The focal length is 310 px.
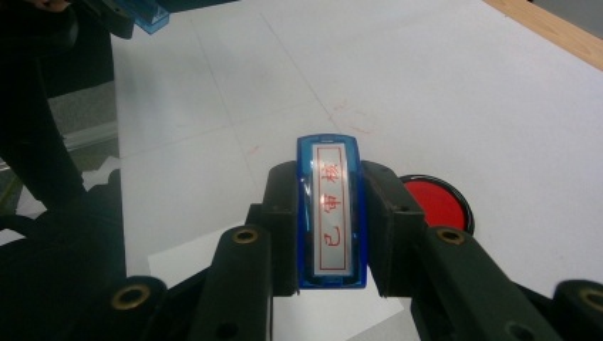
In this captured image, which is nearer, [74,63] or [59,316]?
[59,316]

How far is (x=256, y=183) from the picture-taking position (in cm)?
26.1

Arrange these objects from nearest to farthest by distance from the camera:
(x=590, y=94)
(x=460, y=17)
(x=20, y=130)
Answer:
(x=590, y=94), (x=20, y=130), (x=460, y=17)

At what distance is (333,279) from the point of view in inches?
3.25

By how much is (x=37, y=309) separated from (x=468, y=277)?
0.893ft

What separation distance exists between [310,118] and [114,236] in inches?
8.87

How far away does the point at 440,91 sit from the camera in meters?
0.323

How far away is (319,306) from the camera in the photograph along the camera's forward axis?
0.201 meters

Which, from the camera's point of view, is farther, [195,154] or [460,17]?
[460,17]

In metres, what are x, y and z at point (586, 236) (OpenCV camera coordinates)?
(0.207, 0.048, 0.223)

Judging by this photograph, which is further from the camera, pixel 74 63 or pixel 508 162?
pixel 74 63

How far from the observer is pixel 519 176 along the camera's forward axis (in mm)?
257

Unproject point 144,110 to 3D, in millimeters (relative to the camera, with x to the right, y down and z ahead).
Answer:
(-163, -62, 320)

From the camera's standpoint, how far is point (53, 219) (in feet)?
1.038

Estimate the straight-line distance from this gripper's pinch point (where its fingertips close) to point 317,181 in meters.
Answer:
0.024

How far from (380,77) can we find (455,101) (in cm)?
8.2

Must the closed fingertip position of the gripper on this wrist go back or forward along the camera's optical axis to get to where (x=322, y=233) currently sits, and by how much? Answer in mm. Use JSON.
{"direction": "back", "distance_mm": 28}

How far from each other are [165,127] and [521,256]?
1.047ft

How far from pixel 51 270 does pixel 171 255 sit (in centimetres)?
10.3

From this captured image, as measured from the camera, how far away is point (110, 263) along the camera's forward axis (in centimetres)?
26.9

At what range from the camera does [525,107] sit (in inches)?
12.06

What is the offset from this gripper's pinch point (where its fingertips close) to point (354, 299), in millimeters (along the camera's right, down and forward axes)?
(27, 79, 91)

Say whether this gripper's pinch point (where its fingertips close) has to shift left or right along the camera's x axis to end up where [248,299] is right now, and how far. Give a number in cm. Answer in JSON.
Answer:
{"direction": "left", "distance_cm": 1.8}

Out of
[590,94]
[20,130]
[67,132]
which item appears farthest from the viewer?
[67,132]

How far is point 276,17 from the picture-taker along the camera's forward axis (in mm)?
421

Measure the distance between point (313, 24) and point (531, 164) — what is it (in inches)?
11.72

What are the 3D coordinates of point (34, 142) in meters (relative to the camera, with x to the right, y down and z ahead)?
(-0.329, -0.034, 0.379)
